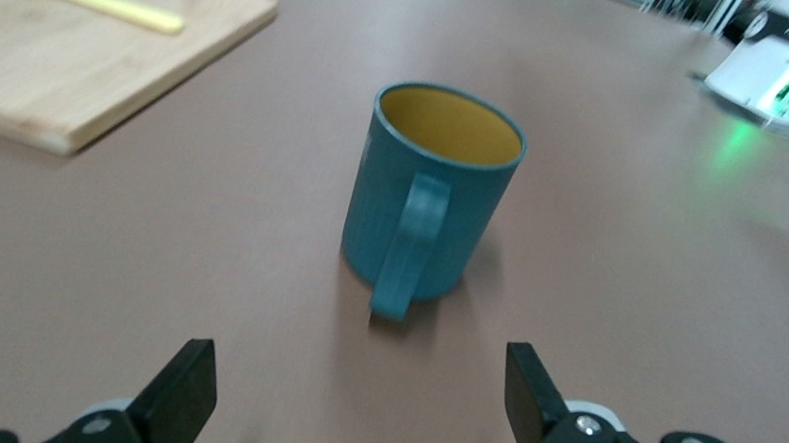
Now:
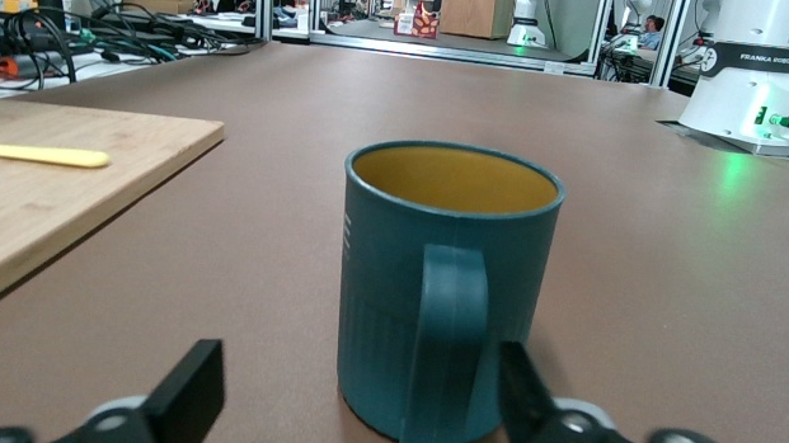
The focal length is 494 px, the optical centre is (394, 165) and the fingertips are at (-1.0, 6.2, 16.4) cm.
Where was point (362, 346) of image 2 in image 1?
[363, 224]
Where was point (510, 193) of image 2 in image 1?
[486, 145]
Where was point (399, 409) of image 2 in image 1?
[379, 265]
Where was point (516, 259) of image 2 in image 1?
[474, 195]
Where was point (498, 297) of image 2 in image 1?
[453, 220]
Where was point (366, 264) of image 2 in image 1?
[375, 175]
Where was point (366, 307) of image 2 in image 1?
[370, 201]
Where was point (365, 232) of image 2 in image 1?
[377, 153]
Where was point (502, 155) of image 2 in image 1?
[495, 110]
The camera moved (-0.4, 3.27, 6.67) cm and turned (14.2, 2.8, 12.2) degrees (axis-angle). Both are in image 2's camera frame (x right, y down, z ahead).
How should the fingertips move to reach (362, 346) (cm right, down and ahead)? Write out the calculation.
Match in image 1: (363, 224)
Lens distortion: small, but the parallax is too slight for a reliable depth
Estimated depth ≈ 17.7 cm
Right of the camera = (x - centre x) × depth / focal length = (362 - 394) × 17.7 / 494 = -1.1 cm
Down from the camera = (y - centre y) × depth / focal length = (346 - 165) × 17.7 / 494 = 6.5 cm
Offset = (right, down, depth) - fingertips = (-1.1, 6.5, 17.7) - (-1.0, 6.2, 16.4) = (-0.1, 0.3, 1.3) cm
Between the fingers? maybe
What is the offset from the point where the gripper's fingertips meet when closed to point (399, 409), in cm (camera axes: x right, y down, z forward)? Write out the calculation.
Match in image 1: (379, 265)
Lens distortion: small
With the camera's turn undone = (379, 265) rotated by (-14.2, -2.8, -12.2) degrees = (390, 405)
Disparity in x = 390 - 399 = -9 px, too small to triangulate
Estimated depth ≈ 17.2 cm
Right of the camera = (x - centre x) × depth / focal length = (399 - 394) × 17.2 / 494 = 0.2 cm
Down from the camera = (y - centre y) × depth / focal length = (409 - 165) × 17.2 / 494 = 8.5 cm
Offset = (right, down, depth) - fingertips = (0.2, 8.5, 17.2) - (-1.0, 6.2, 16.4) = (1.2, 2.3, 0.8) cm
Between the fingers? no
